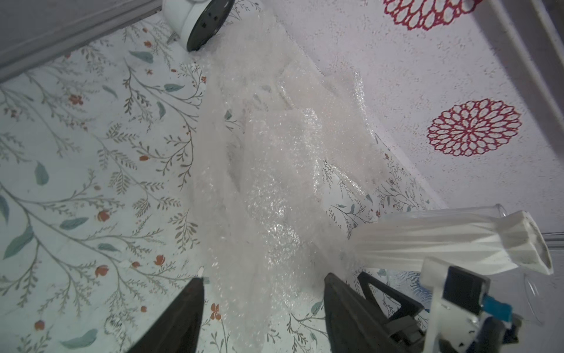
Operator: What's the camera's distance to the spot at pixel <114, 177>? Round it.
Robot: 24 centimeters.
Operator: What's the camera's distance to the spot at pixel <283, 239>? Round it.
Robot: 33 centimeters.
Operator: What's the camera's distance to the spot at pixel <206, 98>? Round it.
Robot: 33 centimeters.
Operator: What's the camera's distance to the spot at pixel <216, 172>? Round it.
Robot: 30 centimeters.
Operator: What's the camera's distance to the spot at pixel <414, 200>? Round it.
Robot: 55 centimeters.
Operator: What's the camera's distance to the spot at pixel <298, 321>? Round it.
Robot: 30 centimeters.
